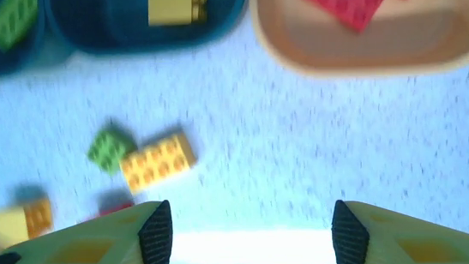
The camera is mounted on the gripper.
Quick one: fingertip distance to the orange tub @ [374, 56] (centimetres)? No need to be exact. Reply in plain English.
The Euclidean distance from the gripper fingertips to the orange tub @ [374, 56] is 22 centimetres.
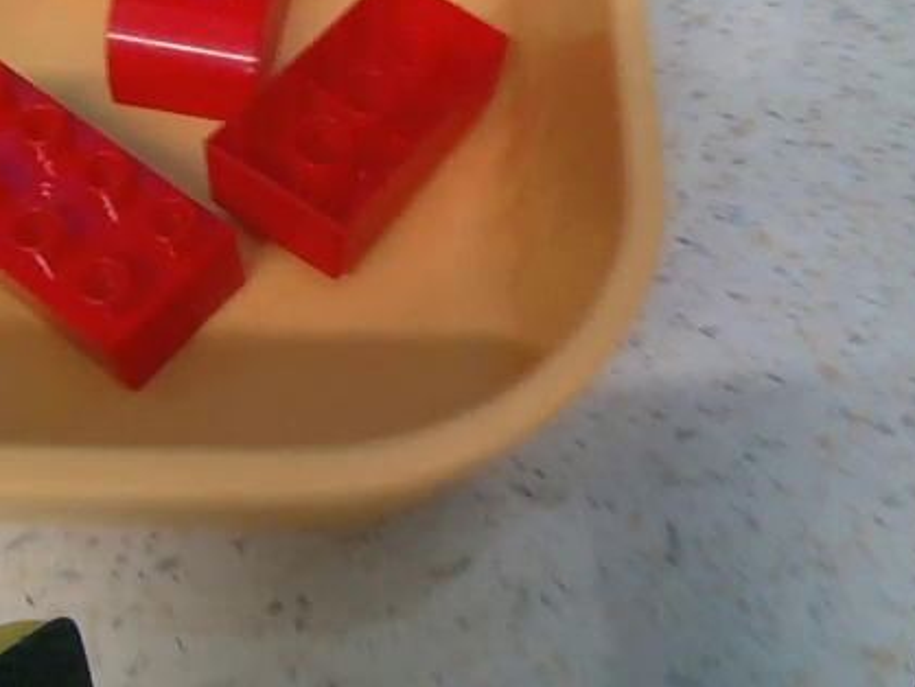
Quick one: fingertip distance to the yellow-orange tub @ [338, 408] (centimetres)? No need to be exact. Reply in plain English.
The Euclidean distance from the gripper fingertips to the yellow-orange tub is 8 centimetres.
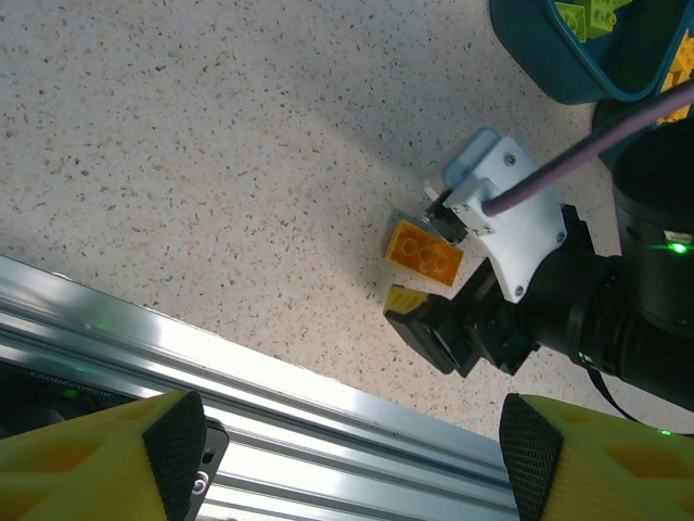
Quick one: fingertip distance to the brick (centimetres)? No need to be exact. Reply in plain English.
The Euclidean distance from the gripper fingertips to the brick is 24 centimetres.
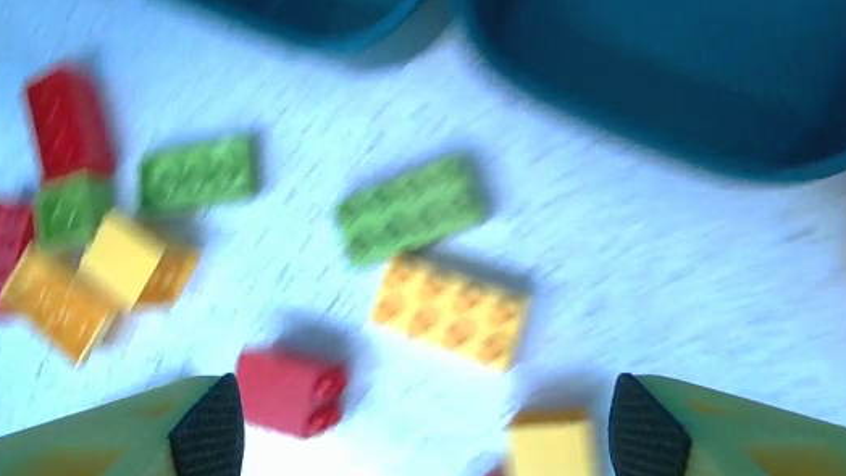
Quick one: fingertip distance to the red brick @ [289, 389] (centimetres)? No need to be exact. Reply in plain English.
The Euclidean distance from the gripper fingertips to the red brick @ [289, 389] is 19 centimetres.
